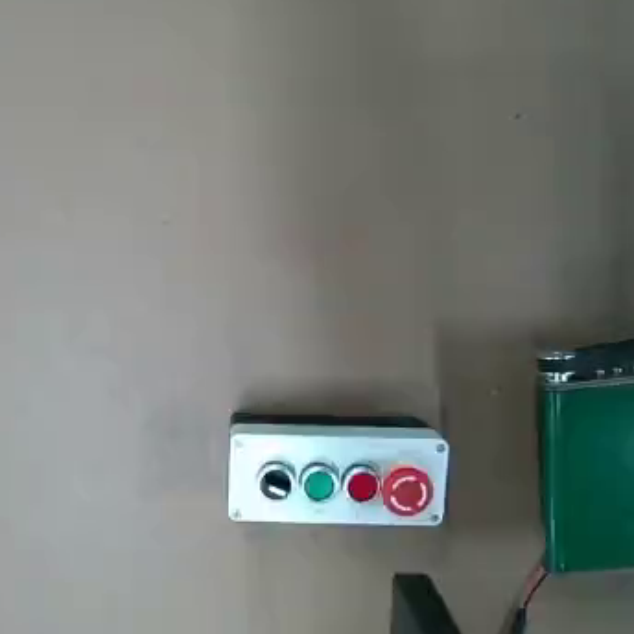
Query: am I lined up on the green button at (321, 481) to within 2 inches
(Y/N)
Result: N.
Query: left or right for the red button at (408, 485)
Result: Right.
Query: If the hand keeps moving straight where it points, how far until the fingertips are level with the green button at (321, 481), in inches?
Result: Estimated 15.1 inches.
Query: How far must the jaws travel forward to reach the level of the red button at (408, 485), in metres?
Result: About 0.377 metres along the axis.
